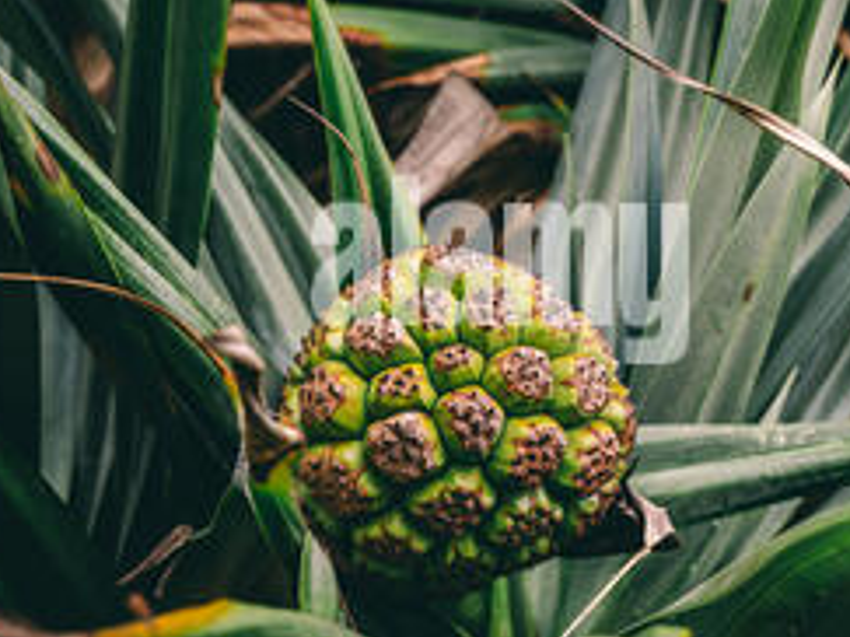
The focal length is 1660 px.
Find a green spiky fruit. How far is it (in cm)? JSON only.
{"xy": [456, 421], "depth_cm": 69.9}
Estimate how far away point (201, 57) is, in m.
0.80
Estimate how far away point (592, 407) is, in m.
0.72
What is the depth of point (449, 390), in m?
0.71
